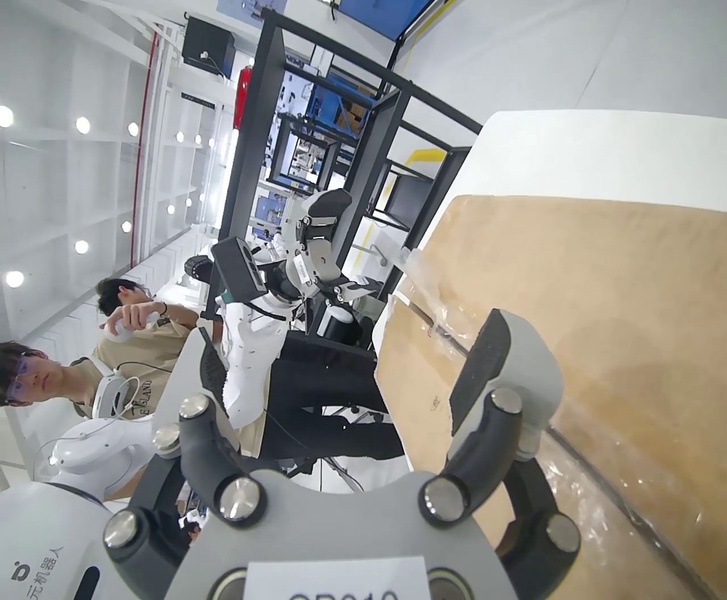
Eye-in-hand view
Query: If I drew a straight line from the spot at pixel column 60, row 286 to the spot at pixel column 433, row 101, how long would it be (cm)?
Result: 522.1
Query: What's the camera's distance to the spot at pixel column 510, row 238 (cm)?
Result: 20.6
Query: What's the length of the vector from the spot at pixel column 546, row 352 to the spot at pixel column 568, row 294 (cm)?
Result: 9.8
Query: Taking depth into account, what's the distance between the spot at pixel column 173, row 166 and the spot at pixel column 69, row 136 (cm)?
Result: 181.9
